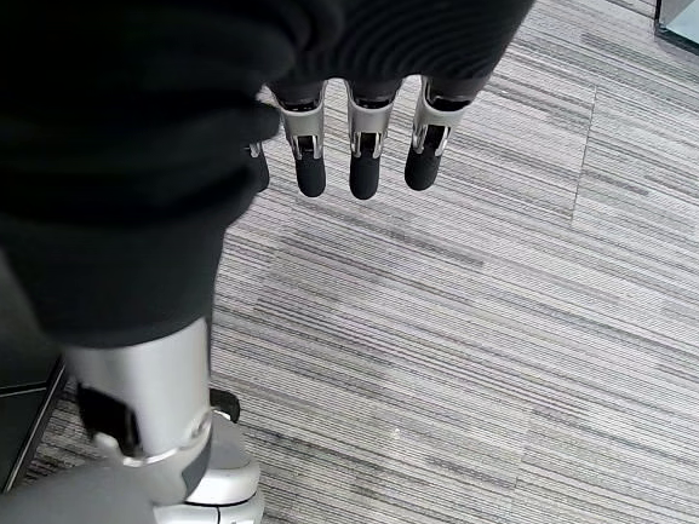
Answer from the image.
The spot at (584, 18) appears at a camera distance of 0.790 metres.
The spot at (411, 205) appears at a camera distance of 0.644 metres.
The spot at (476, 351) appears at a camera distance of 0.590 metres.
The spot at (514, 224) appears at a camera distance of 0.655 metres.
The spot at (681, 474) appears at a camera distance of 0.578 metres.
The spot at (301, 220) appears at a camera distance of 0.616 metres.
